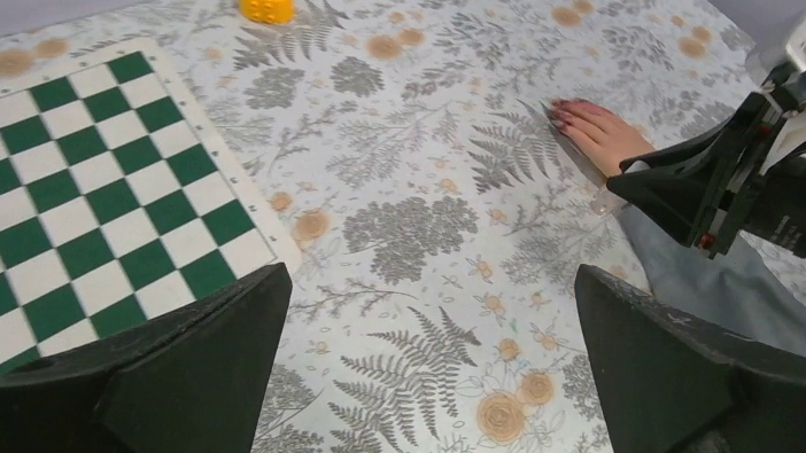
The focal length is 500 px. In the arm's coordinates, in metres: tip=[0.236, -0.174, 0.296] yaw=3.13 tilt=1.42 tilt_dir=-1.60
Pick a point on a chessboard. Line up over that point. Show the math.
Chessboard: pixel (72, 197)
Going straight down, the gripper lands at: (377, 421)
Offset right in the image ≈ -0.285 m
Offset up in the image ≈ 0.176 m
Image right, in the arm's axes = (cos(yaw), sin(yaw)) = (cos(3.13), sin(3.13)) = (-1.000, 0.012)
Image up, in the arm's axes = (-sin(yaw), cos(yaw)) = (-0.012, -1.000)
Move = offset right × image right + offset up × image up = -0.285 × (-1.000, 0.012) + 0.176 × (-0.012, -1.000) = (0.283, -0.179) m
Target = tip + move = (0.236, -0.174) + (0.283, -0.179) = (0.519, -0.353) m
Length of the move = √(0.283² + (-0.179)²) = 0.335 m
Already lined up (within 0.02 m)? 0.335 ≥ 0.02, so no
